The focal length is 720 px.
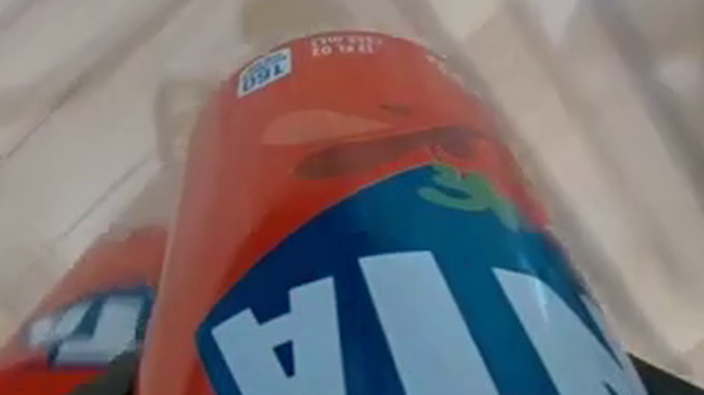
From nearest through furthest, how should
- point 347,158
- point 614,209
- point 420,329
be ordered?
point 420,329, point 347,158, point 614,209

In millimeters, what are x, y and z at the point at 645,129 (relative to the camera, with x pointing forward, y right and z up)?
(248, 96, 22)

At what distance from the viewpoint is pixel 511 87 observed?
0.241 m

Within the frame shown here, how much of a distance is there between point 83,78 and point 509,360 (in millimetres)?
191

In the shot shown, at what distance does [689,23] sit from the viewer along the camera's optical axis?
0.241 metres

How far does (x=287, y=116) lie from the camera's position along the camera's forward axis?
0.116 metres

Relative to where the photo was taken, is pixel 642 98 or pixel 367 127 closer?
pixel 367 127

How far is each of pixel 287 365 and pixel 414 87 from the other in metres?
0.062

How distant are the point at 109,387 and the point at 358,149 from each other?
4.7cm

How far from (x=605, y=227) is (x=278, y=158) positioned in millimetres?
177

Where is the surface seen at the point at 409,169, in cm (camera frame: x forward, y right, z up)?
(9.9, 0.8, 0.4)

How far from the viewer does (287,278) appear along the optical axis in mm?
84

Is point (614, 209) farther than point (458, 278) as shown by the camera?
Yes

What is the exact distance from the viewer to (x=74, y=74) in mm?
228

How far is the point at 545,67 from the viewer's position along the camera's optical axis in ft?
0.788

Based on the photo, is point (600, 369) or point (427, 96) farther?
point (427, 96)

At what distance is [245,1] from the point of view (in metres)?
0.227

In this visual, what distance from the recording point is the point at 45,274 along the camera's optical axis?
0.240 metres

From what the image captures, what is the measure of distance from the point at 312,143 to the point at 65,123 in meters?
0.151

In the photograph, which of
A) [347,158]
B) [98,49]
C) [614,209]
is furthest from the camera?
[614,209]

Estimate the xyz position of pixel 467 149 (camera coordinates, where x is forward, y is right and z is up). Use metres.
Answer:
(0.109, 0.017, 0.007)

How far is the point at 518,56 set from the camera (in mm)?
239

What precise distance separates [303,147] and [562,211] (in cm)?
16.5
